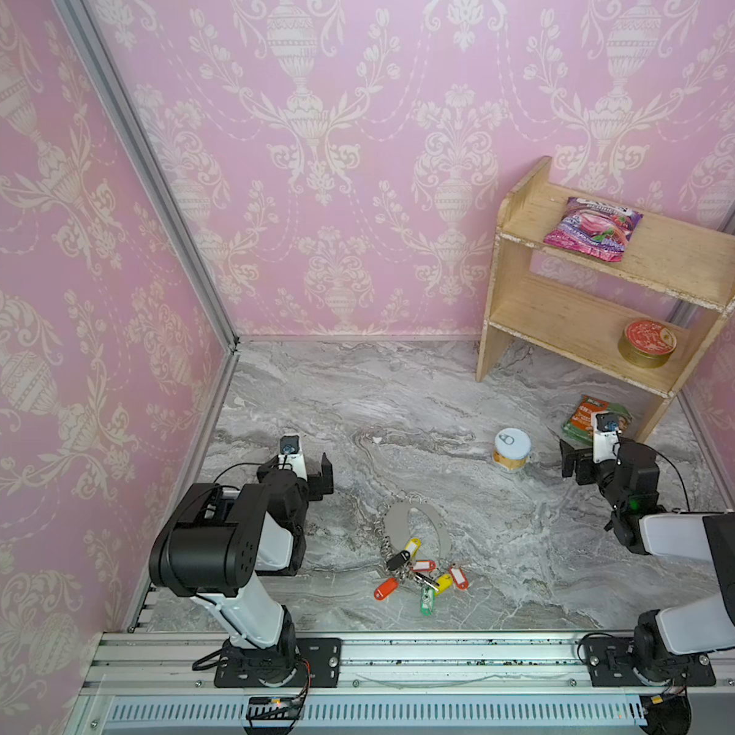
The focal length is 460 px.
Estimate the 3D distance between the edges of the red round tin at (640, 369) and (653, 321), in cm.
10.2
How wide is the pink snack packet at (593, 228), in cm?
12.3
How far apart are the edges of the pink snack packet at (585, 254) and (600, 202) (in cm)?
11.4
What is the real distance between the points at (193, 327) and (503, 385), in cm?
77.6
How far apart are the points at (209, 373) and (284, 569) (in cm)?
68.0
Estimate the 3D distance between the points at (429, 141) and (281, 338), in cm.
65.7
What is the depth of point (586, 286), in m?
1.15
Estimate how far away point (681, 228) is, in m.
0.82
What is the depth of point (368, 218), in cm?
100.5
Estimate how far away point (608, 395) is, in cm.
111.6
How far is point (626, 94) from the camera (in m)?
0.81
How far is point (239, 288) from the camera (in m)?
1.15
